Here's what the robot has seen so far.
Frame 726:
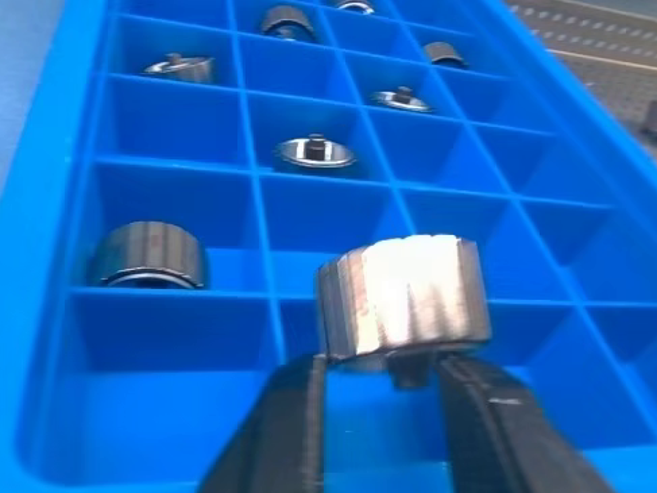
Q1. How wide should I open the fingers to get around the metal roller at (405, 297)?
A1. 32 mm

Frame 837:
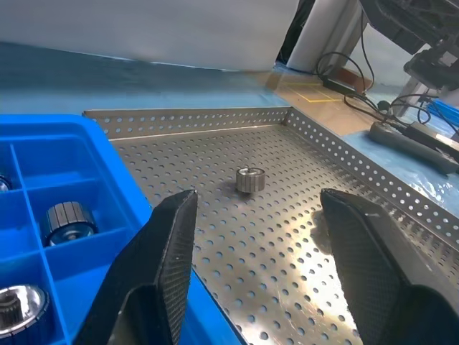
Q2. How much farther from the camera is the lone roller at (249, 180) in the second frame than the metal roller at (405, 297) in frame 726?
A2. 228 mm

